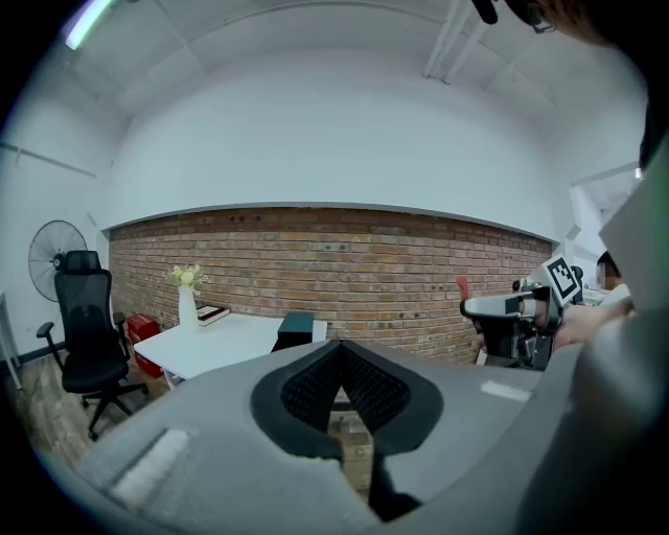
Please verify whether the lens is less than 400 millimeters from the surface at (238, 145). No
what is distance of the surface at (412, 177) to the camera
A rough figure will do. 782 millimeters
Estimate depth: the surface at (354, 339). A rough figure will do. 944 millimeters
